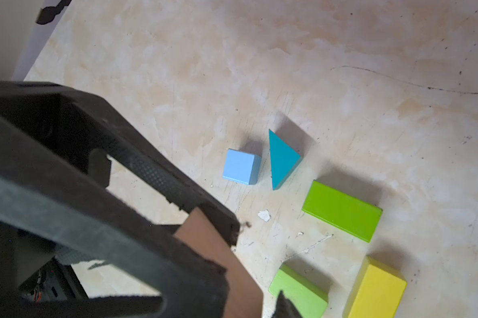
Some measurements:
<question>For the short blue block at [242, 163] to have a smaller x coordinate than the green bar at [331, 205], which way must the x-axis increase across the image: left or right?</question>
<answer>right</answer>
<question>Which side of the short blue block at [242, 163] would I tap, left or right as seen in the image, to move it closer to the green bar?</question>
<answer>left</answer>
